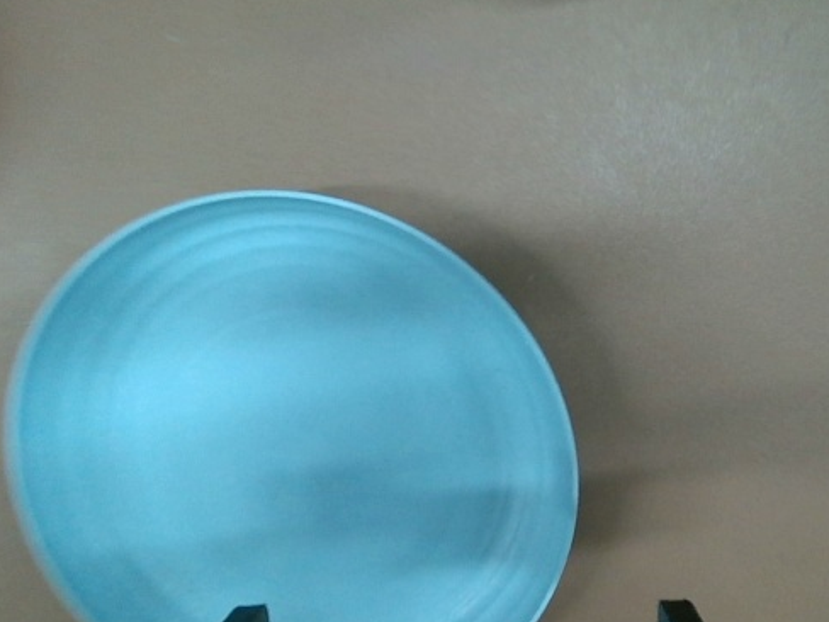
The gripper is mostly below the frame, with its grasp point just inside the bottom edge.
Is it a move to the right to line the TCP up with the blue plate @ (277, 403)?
No.
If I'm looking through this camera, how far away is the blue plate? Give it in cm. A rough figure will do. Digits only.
24
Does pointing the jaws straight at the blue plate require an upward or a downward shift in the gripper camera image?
up
